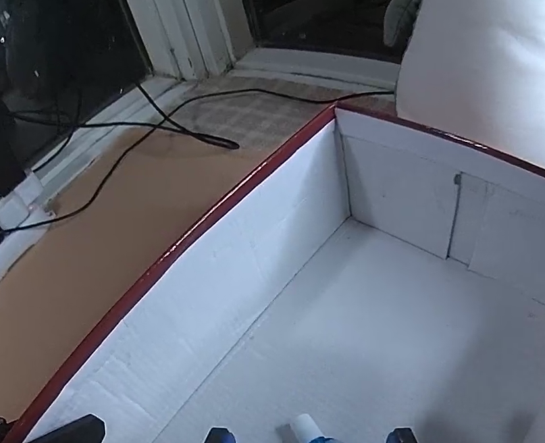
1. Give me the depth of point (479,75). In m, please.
The depth is 0.262 meters.
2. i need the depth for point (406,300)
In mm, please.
It's 257 millimeters away.
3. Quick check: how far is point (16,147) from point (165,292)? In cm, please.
They're about 43.1 centimeters apart.
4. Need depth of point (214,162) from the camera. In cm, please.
The camera is 42.2 centimeters from point (214,162).
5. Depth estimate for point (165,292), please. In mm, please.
I'd estimate 196 millimeters.
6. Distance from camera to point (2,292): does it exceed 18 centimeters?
yes
